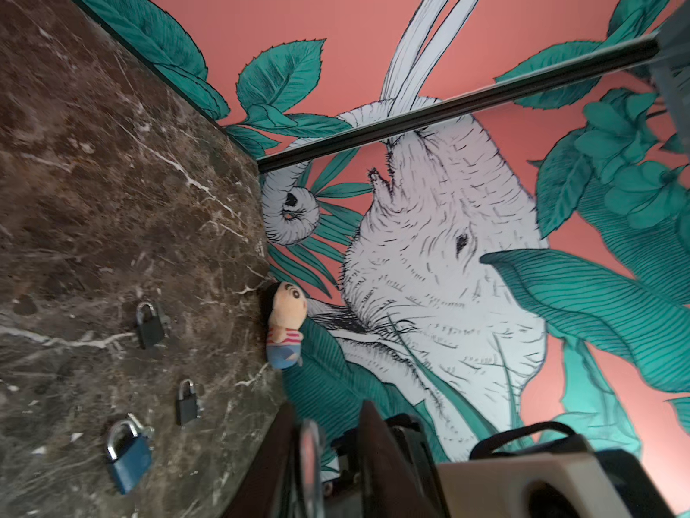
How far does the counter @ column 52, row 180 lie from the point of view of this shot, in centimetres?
About 26.3 centimetres.
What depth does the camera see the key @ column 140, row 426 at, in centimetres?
About 31.7 centimetres.
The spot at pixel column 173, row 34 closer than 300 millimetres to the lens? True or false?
False.
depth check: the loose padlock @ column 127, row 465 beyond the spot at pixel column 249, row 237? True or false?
False.
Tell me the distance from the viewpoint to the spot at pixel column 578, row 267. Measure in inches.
About 26.4 inches.
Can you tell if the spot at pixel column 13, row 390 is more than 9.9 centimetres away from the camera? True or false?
True.
